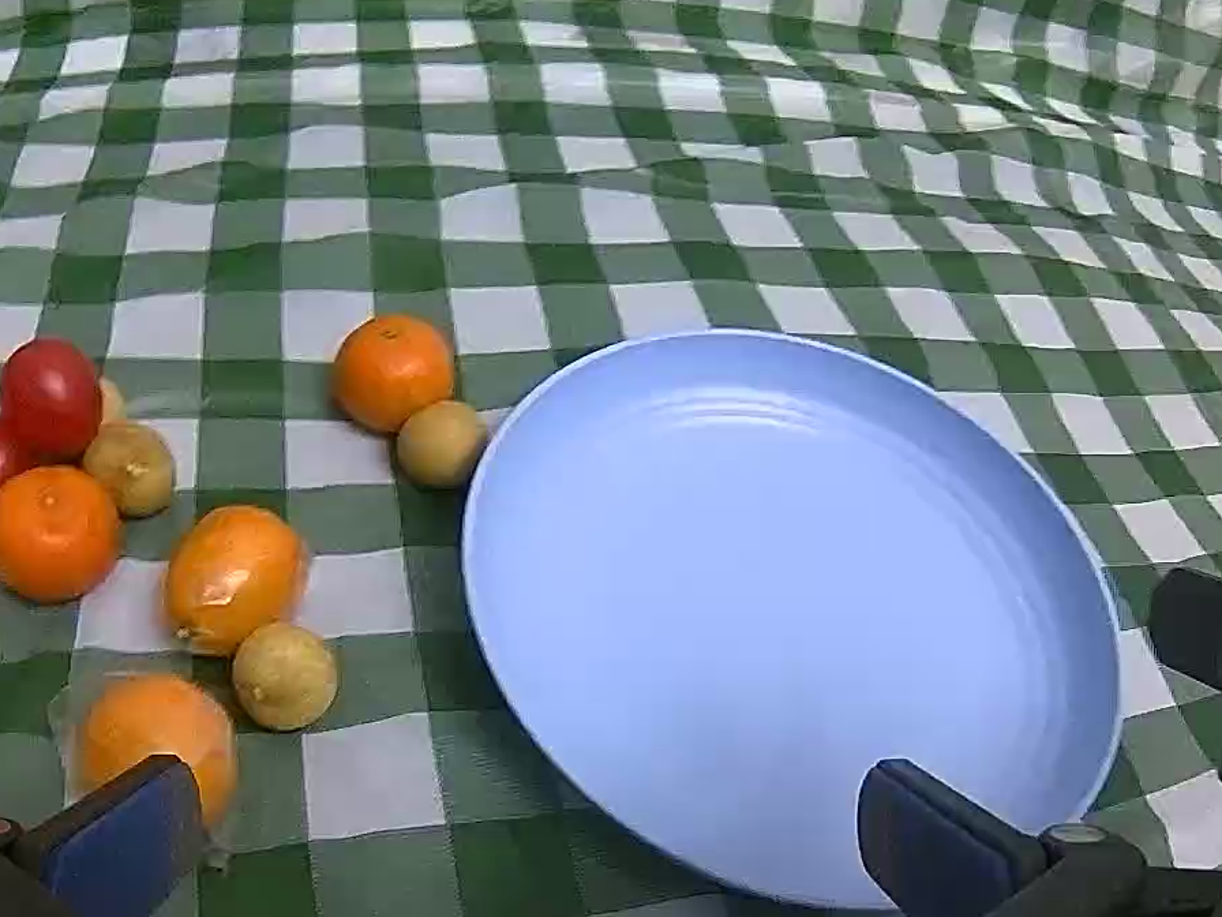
<question>For my lab report, what is the width of the small fruit at column 287, row 667, in centimetres? A rough figure will do.</question>
<answer>3</answer>
<question>How far is the small fruit at column 287, row 667 from me, looking through this camera, in centimetres? A rough figure will do.</question>
<answer>24</answer>
<question>Is it the light blue plate at column 756, row 568 or the orange at column 52, row 531 that's farther from the camera?</question>
<answer>light blue plate</answer>
